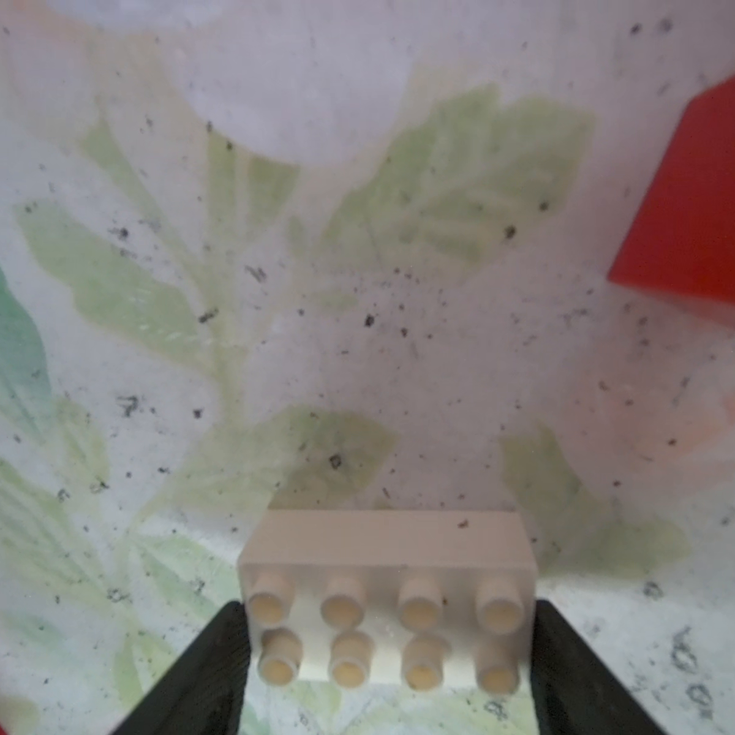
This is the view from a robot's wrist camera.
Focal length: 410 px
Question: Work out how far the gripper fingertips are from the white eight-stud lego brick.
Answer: 0.9 cm

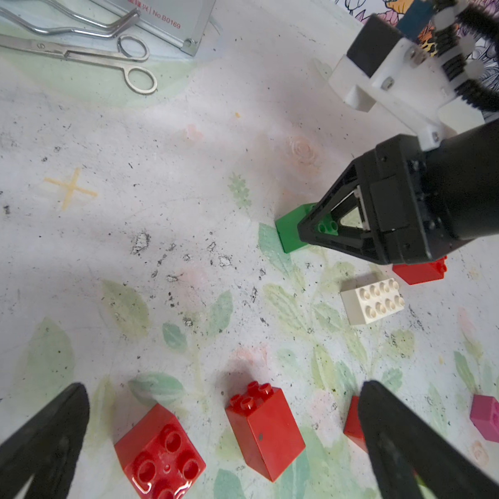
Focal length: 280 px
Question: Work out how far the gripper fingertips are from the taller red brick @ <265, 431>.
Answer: 10.6 cm

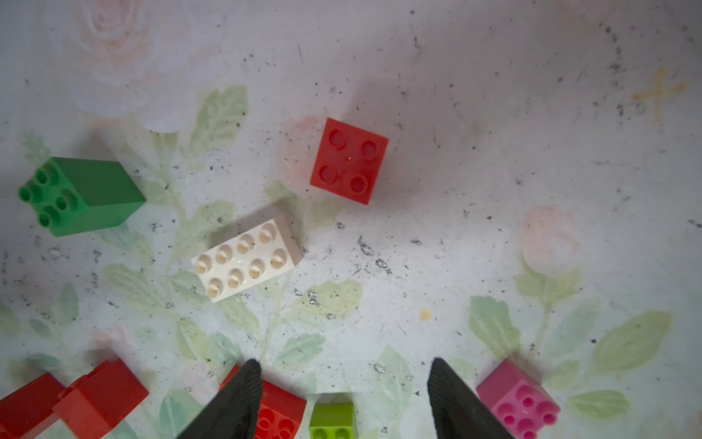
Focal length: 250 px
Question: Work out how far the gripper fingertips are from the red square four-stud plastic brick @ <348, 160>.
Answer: 8.5 cm

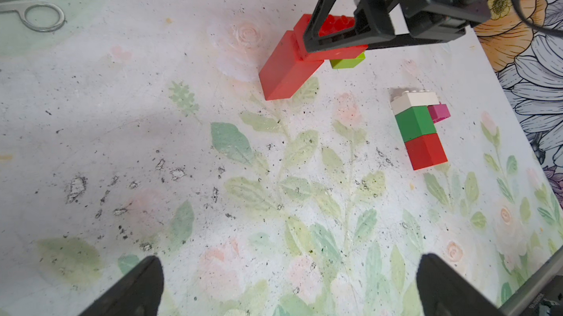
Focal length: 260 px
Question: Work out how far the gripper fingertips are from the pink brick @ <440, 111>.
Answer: 36.4 cm

